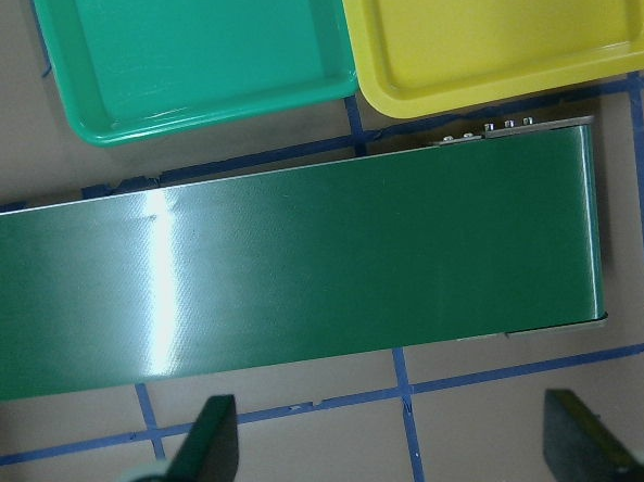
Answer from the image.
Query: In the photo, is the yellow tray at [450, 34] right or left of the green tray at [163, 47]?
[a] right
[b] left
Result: [a] right
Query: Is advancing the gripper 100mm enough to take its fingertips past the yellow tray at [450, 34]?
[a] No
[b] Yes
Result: [a] No
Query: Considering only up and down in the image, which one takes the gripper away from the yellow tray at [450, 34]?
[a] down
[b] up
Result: [a] down
